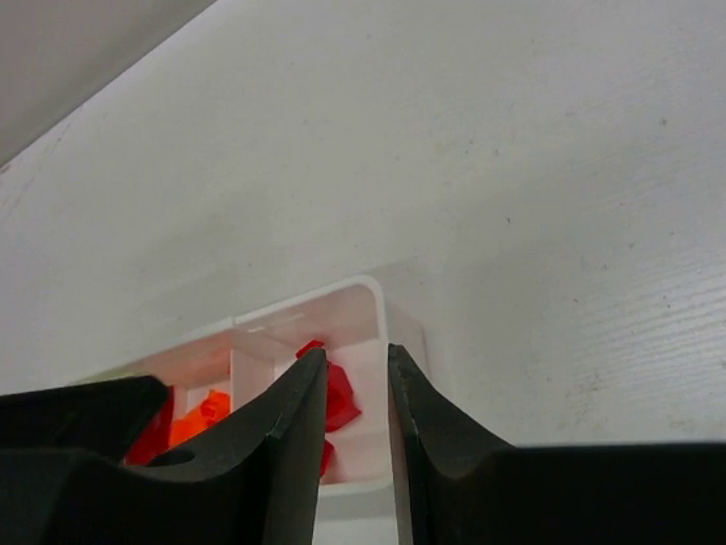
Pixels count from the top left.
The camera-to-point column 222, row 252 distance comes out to 412 millimetres.
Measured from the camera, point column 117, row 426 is 196 millimetres away.
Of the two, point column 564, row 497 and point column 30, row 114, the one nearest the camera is point column 564, row 497.
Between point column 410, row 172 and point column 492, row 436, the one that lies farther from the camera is point column 410, row 172.
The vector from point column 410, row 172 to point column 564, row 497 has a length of 309 millimetres.
